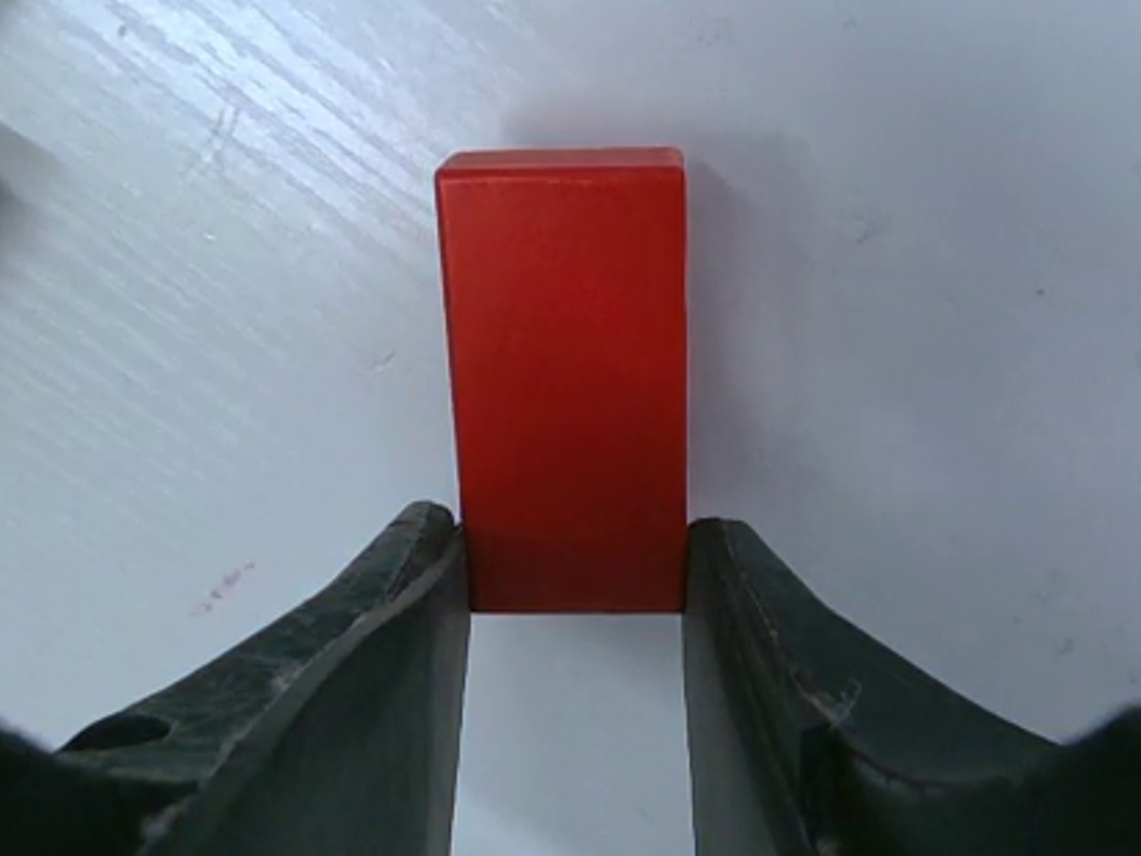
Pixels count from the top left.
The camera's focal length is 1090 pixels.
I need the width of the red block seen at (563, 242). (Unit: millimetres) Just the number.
28
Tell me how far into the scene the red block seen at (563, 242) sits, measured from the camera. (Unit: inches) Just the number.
4.9
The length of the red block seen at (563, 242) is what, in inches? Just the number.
2.3
